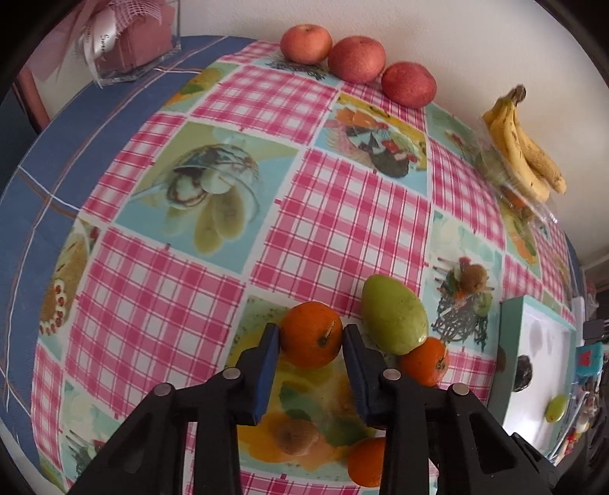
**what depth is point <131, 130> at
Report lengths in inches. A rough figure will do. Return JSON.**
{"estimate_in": 6}

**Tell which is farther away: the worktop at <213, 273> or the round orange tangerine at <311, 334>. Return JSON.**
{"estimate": "worktop"}

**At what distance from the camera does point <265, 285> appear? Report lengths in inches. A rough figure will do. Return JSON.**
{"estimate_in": 6}

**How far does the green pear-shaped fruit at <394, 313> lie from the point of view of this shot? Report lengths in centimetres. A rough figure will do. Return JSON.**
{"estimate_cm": 12}

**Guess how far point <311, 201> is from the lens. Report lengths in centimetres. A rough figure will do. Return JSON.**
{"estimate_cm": 16}

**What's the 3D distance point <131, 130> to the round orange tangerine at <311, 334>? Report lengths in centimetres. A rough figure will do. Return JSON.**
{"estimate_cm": 25}

